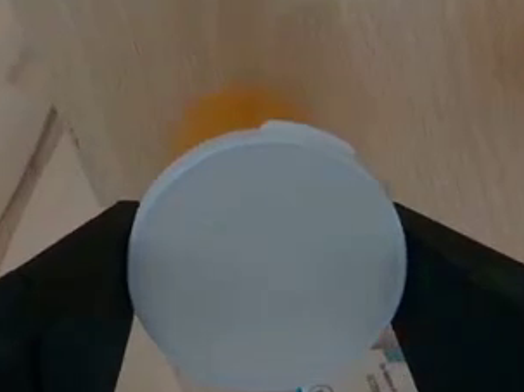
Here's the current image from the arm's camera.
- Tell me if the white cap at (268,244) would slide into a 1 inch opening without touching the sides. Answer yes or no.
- no
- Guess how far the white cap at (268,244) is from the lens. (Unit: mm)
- 89 millimetres
